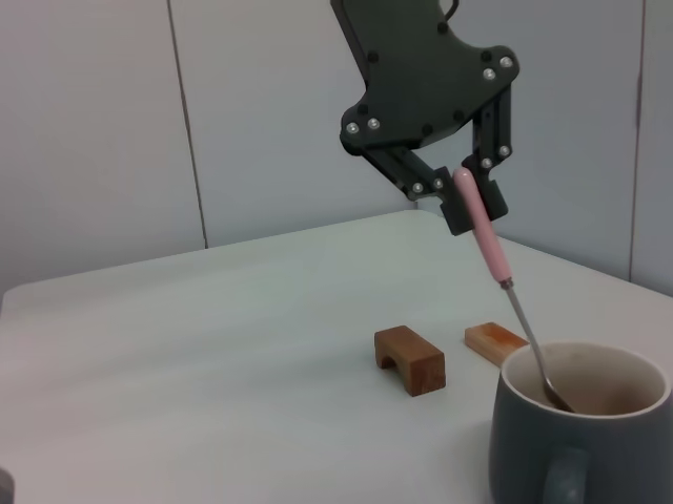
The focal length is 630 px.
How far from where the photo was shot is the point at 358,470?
394mm

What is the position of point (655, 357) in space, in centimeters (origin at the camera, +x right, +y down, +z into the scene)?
(24.3, 8.1, 50.1)

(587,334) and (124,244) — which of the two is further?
(124,244)

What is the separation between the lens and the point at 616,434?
10.95 inches

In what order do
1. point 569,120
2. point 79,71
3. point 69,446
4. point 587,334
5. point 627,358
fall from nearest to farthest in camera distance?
point 627,358 < point 69,446 < point 587,334 < point 569,120 < point 79,71

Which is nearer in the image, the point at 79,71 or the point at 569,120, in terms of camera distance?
the point at 569,120

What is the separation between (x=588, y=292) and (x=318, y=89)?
471 millimetres

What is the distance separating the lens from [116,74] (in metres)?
0.804

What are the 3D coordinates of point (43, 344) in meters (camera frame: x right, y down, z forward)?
(-0.284, 0.087, 0.609)

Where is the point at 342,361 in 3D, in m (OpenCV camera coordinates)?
(-0.001, 0.091, 0.531)

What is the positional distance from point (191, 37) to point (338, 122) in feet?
0.751

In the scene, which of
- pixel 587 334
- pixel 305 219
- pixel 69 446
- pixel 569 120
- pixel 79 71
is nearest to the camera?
pixel 69 446

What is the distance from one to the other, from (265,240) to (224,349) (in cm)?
34.4

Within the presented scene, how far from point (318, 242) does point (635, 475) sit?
24.50 inches

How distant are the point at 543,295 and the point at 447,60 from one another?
15.39 inches

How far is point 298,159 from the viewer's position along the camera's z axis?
3.010ft

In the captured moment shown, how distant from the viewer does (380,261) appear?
770 millimetres

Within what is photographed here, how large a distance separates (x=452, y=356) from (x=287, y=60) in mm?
522

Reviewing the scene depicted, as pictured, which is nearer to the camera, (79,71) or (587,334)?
(587,334)

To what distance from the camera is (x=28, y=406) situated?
500 millimetres

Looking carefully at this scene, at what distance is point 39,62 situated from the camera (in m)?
0.771

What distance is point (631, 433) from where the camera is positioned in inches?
10.98

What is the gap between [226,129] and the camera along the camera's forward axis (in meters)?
0.870
